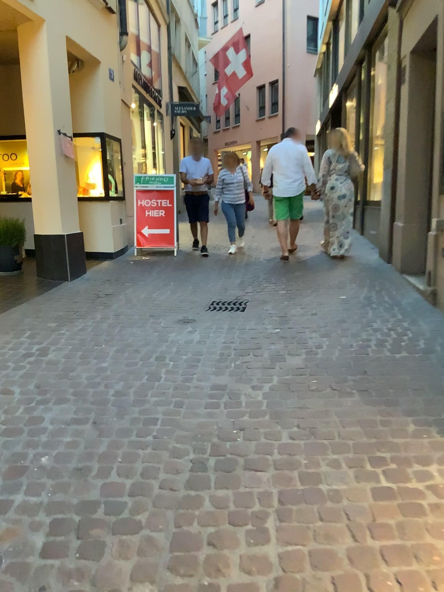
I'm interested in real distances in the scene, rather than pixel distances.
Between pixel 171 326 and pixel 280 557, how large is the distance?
2602 millimetres

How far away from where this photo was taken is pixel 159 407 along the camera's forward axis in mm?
2691

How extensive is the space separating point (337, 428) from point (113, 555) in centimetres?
120

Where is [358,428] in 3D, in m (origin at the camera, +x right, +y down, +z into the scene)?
(0.66, 0.67, 2.37)

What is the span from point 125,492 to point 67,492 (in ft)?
0.76

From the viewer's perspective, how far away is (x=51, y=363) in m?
3.26

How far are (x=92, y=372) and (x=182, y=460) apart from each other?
3.82ft

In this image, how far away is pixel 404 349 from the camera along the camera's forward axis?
3334 mm

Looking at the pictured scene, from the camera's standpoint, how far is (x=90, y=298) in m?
4.94

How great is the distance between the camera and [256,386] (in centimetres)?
291

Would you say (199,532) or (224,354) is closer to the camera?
(199,532)

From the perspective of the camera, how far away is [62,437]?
93.4 inches

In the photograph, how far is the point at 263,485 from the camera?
198cm

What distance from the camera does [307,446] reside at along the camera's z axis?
7.36ft

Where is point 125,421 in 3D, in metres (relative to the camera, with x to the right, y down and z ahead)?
(-0.50, 0.68, 2.54)

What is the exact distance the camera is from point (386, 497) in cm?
186

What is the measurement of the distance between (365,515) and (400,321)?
2393mm

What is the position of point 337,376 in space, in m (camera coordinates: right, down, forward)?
(0.70, 0.53, 2.96)

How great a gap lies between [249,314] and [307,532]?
2708 millimetres
